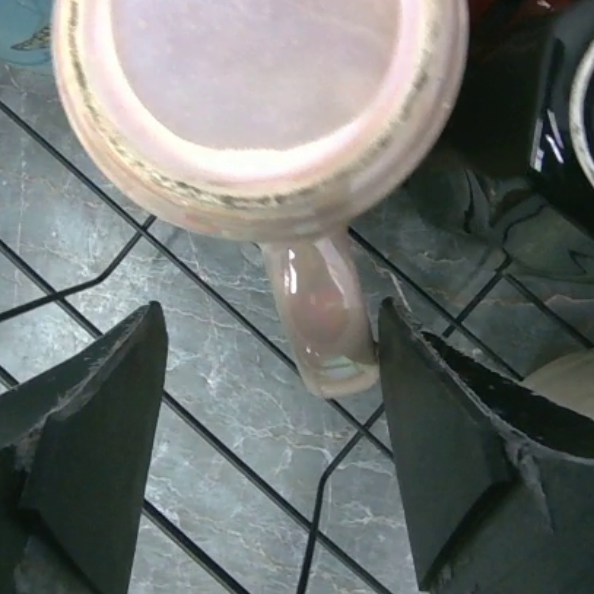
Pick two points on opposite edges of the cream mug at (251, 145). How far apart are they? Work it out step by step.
Physical size: about 6.9 cm
Opposite edges: (85, 145), (431, 145)
Size in the image = 431 - 85 = 346 px
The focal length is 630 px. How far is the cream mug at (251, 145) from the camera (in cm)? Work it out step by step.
Distance = focal length * physical size / size in the image = 630 * 6.9 / 346 = 12.6 cm
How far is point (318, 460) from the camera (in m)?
0.27
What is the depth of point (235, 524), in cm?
27.3
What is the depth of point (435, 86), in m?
0.12
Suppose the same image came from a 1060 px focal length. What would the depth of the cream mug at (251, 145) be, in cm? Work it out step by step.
Distance = focal length * physical size / size in the image = 1060 * 6.9 / 346 = 21.1 cm
